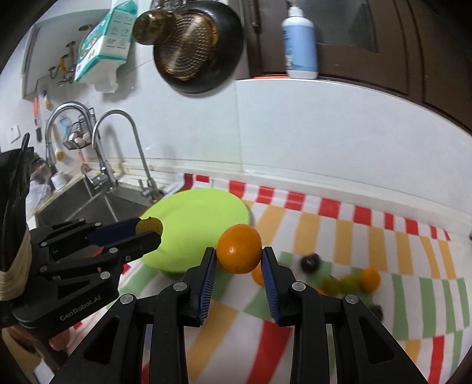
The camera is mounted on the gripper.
1. how wide the small orange at (239, 244) is? No need to be exact.
3 cm
2. Find the distance between the small orange at (239, 244) and the camera. No need to be exact.
11 cm
